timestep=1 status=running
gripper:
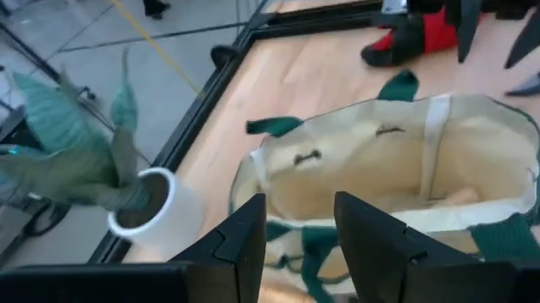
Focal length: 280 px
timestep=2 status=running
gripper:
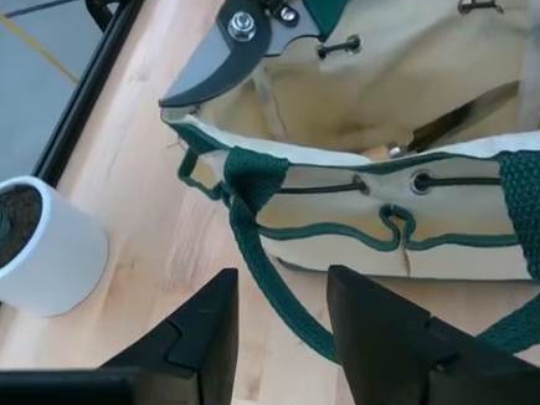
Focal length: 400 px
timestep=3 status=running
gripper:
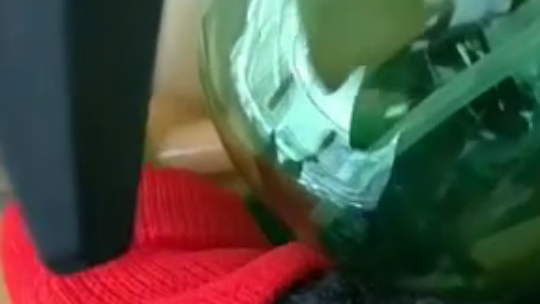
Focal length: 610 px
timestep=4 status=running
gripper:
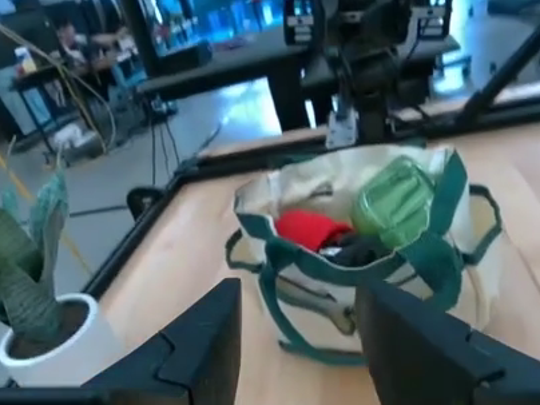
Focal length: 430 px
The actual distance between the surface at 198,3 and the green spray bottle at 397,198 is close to 83.7 cm.
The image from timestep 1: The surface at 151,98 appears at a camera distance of 238.3 cm.
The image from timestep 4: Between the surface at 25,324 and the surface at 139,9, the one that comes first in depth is the surface at 25,324.
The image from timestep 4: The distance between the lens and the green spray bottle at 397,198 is 32.3 cm.
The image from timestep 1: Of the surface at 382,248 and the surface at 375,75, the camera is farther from the surface at 375,75.
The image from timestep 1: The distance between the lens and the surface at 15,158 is 18.1 cm.
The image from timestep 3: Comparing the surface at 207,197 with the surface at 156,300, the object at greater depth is the surface at 207,197.
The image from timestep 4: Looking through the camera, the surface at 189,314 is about 8.2 cm away.
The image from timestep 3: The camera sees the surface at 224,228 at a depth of 12.0 cm.
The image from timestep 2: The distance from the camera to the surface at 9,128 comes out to 207.3 cm.
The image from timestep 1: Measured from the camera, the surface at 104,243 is 38.8 cm away.
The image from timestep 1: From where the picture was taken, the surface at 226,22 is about 284.1 cm away.
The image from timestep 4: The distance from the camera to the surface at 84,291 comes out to 54.4 cm.
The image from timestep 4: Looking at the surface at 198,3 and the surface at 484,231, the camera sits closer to the surface at 484,231.
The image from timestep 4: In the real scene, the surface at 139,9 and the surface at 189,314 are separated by 119.5 cm, point to point.
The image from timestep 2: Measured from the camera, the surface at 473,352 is 6.3 cm away.
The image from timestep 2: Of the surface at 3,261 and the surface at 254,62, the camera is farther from the surface at 3,261.
